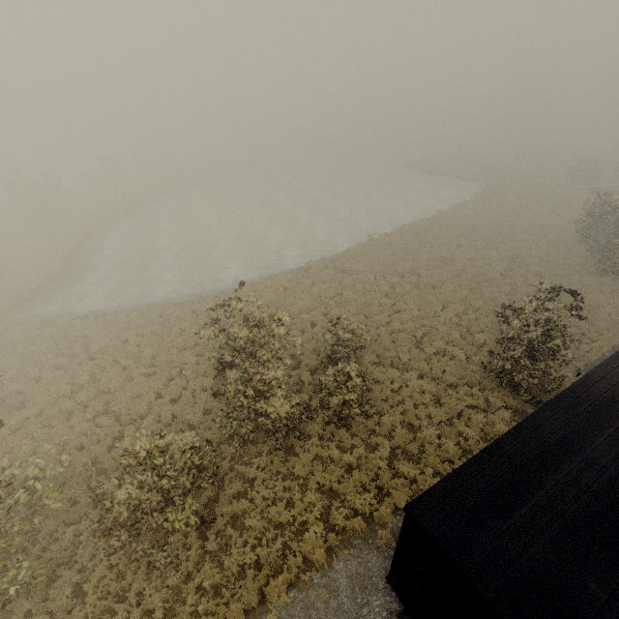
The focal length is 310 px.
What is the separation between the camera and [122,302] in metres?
21.8

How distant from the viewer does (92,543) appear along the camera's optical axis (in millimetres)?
9500

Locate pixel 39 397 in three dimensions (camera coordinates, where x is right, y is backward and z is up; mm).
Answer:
(-12392, -14188, -4012)

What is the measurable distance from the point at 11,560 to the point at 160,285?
1734 cm

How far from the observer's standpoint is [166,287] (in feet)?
76.7

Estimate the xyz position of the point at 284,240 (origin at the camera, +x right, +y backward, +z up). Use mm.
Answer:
(-2423, -30406, 6794)

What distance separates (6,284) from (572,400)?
33.4 metres

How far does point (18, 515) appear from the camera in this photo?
7488 mm

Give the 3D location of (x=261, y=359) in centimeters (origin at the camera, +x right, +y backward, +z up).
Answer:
(-163, -1053, -169)

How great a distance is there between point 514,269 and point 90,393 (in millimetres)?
26936

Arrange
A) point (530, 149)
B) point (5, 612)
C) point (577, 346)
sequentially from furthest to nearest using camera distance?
1. point (530, 149)
2. point (577, 346)
3. point (5, 612)

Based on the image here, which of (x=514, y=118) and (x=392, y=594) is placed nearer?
(x=392, y=594)

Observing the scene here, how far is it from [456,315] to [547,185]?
33186 mm

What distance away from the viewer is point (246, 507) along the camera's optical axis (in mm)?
9984

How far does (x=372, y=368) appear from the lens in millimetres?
14578

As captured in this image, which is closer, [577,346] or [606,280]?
[577,346]

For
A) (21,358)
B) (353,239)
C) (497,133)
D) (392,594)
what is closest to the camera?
(392,594)

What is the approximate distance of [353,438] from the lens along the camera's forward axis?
11930 millimetres

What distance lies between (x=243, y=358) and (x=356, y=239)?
20.9 metres

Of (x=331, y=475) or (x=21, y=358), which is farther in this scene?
(x=21, y=358)
